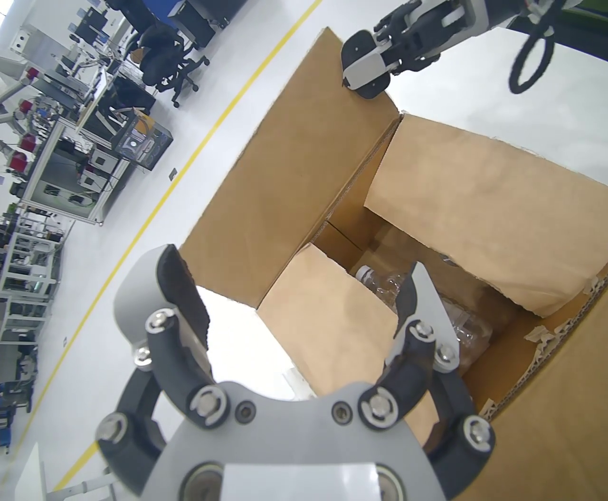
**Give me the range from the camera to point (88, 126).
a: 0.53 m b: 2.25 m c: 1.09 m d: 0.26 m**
b: 2.25 m

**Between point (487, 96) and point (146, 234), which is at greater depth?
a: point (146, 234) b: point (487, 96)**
a: point (146, 234)

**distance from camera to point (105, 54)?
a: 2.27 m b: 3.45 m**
b: 3.45 m

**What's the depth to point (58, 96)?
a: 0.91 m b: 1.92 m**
b: 1.92 m

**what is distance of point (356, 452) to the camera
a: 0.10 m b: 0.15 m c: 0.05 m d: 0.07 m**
c: 0.05 m

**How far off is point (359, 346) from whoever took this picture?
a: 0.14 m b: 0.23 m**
b: 0.23 m

